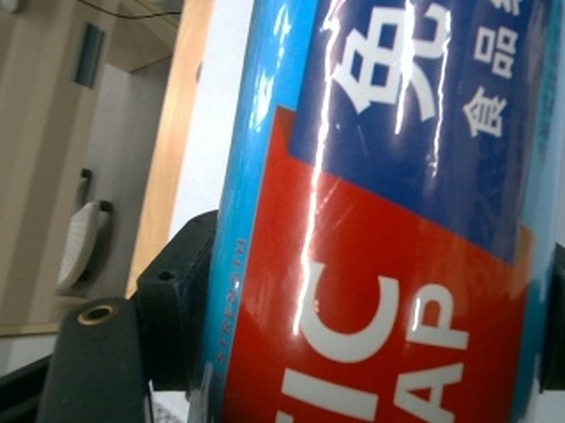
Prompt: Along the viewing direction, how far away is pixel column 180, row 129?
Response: Estimated at 436 mm.

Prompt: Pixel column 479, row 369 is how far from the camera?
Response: Its depth is about 58 mm.

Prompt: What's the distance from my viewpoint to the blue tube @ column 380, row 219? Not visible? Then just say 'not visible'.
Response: 57 mm, roughly.

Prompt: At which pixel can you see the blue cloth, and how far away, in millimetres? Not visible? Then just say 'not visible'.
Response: not visible

